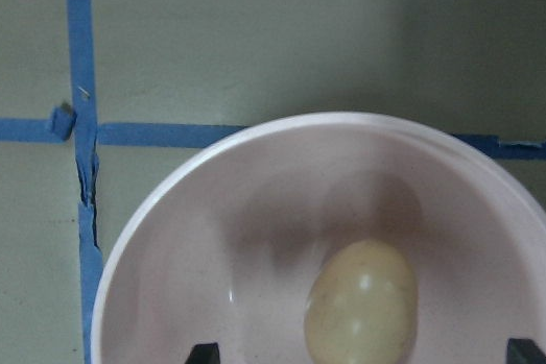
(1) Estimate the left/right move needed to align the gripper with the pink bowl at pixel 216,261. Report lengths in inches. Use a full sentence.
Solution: The off-center distance of the pink bowl at pixel 216,261 from the gripper centerline is 2.2 inches to the left.
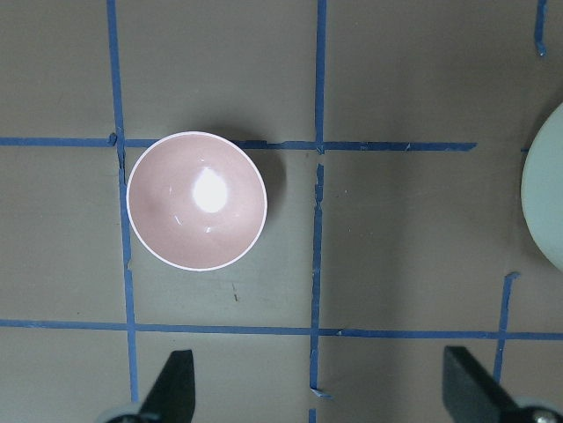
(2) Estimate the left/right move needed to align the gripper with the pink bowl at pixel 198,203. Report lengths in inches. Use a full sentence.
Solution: The off-center distance of the pink bowl at pixel 198,203 from the gripper centerline is 4.6 inches to the left.
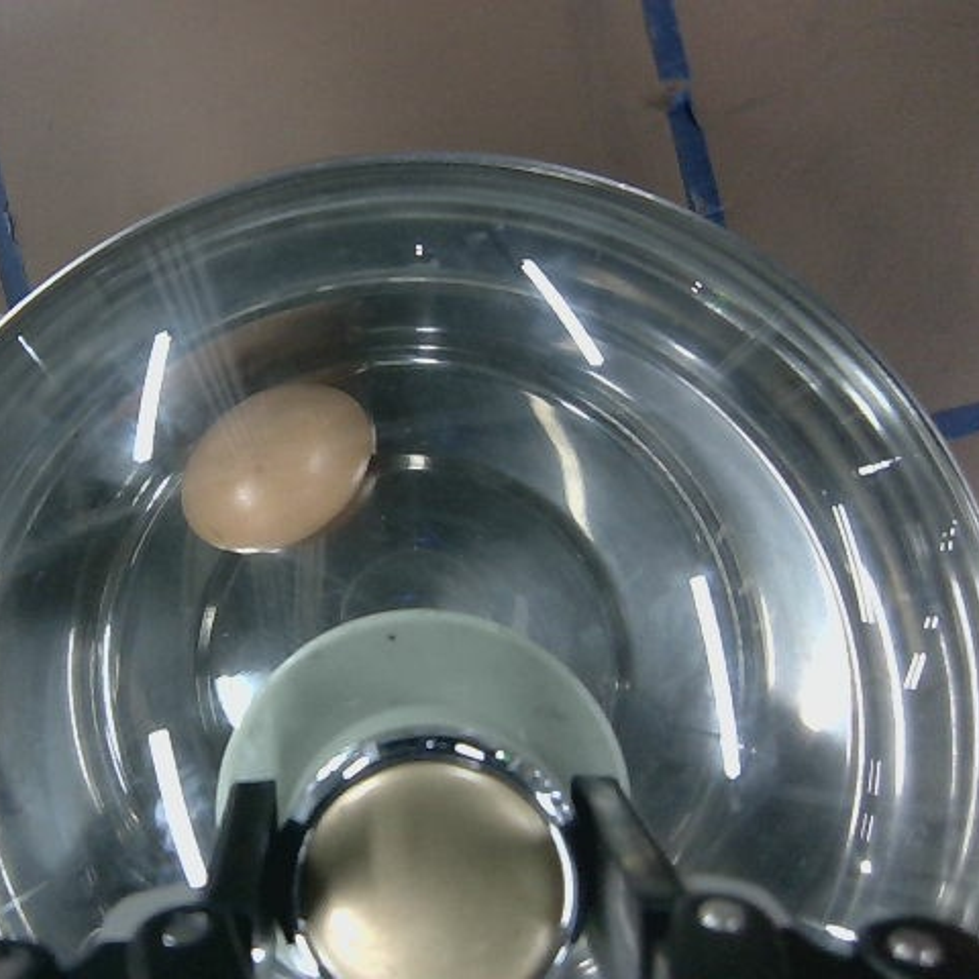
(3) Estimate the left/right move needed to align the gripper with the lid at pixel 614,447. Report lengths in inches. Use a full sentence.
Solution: The off-center distance of the lid at pixel 614,447 from the gripper centerline is 2.1 inches to the right.
